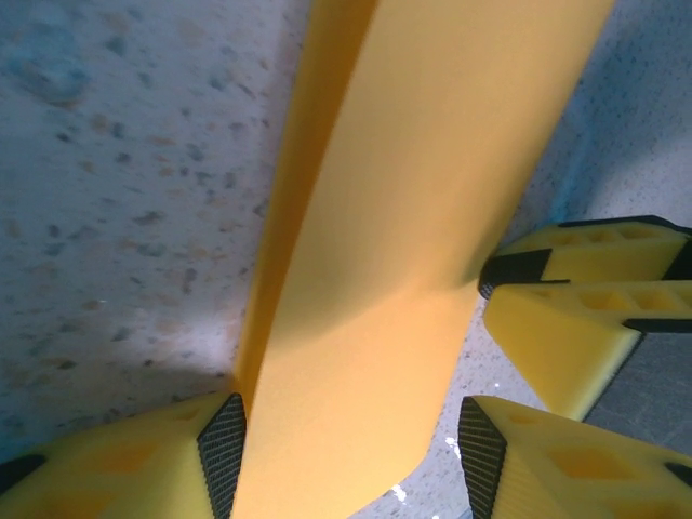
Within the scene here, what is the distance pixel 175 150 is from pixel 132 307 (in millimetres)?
27

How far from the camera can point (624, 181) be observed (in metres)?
0.210

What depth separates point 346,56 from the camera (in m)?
0.074

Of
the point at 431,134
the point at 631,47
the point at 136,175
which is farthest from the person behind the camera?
the point at 631,47

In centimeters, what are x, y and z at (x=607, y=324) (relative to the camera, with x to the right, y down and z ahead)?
(6.4, 1.6, 10.3)

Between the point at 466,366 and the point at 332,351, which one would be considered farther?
the point at 466,366

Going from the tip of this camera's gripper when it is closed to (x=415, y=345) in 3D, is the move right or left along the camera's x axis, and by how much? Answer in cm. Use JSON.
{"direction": "right", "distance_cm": 2.1}

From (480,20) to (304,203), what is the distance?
0.183ft

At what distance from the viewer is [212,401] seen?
3.26 inches

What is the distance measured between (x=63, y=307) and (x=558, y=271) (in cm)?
14.1

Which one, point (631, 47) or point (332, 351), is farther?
point (631, 47)

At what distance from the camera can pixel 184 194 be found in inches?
2.63

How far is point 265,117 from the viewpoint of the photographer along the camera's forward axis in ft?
0.230

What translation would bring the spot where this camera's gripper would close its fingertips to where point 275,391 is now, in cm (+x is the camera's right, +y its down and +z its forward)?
(-1.8, -0.3, 0.6)

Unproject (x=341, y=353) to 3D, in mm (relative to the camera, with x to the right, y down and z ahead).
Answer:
(-1, 25, 110)

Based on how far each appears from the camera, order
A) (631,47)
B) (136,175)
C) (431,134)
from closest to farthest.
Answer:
(136,175) → (431,134) → (631,47)

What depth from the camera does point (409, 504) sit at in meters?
0.208

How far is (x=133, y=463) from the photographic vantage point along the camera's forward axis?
0.207 feet

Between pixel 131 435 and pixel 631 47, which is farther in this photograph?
pixel 631 47

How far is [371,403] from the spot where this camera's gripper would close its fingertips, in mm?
42

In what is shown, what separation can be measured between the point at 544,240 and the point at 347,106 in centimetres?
10.4

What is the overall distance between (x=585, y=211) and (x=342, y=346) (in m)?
0.145

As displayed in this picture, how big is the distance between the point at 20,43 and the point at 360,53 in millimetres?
50

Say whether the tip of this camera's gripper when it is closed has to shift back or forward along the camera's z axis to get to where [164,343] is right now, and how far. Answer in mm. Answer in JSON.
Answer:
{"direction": "back", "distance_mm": 17}

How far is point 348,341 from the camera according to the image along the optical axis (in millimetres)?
110

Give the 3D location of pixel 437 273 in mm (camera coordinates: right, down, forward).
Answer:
(27, 4, 126)

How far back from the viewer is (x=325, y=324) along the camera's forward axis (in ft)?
0.331
